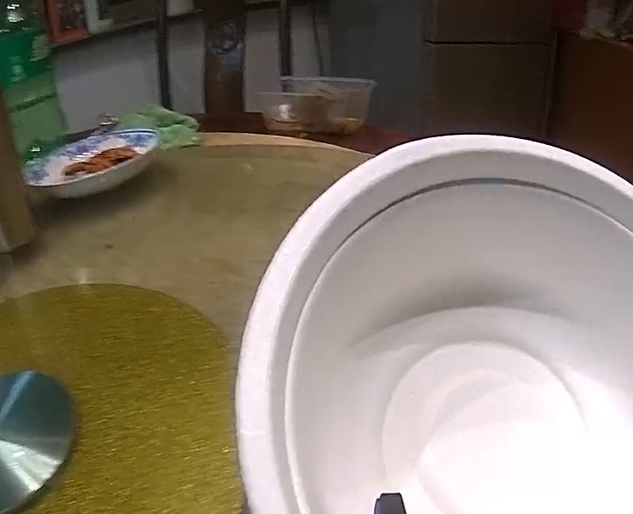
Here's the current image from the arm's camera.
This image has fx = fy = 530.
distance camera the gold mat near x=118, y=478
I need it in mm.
Somewhere near 236 millimeters.
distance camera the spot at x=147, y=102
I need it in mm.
Somewhere near 1527 millimeters.
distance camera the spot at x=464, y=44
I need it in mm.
Somewhere near 1342 millimeters.
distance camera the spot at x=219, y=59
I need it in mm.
Somewhere near 1314 millimeters.
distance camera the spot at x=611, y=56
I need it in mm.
Somewhere near 1505 millimeters.
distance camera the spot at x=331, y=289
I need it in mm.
Somewhere near 124 millimeters.
